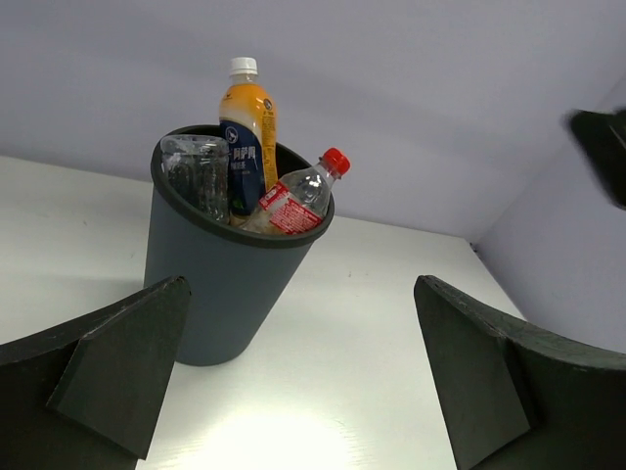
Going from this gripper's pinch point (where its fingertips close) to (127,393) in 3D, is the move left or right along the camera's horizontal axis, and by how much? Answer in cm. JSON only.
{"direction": "left", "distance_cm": 4.5}

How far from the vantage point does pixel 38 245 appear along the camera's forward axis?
1.683ft

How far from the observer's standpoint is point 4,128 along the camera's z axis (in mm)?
616

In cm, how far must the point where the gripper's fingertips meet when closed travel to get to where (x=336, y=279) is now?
56.9

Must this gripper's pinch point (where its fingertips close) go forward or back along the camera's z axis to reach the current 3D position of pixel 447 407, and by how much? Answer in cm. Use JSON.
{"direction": "back", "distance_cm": 3.2}

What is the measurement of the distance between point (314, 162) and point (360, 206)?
0.180 m

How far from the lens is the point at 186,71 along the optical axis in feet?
2.061

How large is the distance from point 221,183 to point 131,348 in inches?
11.39

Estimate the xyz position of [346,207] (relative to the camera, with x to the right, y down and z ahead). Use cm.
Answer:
(7.4, -8.0, 91.5)

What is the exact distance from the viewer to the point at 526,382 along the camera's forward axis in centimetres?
7.3

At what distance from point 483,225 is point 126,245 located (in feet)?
2.998

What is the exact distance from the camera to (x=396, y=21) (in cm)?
64.9

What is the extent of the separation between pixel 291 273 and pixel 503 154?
73.4 cm

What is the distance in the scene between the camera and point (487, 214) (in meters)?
1.052

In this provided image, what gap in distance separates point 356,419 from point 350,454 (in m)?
0.049

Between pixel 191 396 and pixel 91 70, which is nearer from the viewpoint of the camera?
pixel 191 396

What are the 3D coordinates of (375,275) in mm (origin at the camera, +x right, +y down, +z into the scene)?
(120, 71, 773)

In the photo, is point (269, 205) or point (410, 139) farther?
point (410, 139)

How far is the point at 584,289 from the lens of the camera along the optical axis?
83.4cm

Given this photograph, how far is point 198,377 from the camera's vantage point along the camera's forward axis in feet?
1.539

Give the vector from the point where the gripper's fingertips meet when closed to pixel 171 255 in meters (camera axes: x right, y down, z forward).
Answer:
(-0.128, -0.003, 0.205)

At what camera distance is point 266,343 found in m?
0.547

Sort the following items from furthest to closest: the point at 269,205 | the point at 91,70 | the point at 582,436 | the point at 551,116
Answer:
the point at 551,116
the point at 91,70
the point at 269,205
the point at 582,436

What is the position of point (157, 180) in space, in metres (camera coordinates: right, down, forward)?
(-0.136, -0.052, 0.329)

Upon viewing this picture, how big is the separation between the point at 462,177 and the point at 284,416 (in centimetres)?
71.3

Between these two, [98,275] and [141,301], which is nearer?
[141,301]

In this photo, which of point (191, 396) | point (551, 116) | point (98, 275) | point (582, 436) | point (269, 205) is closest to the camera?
point (582, 436)
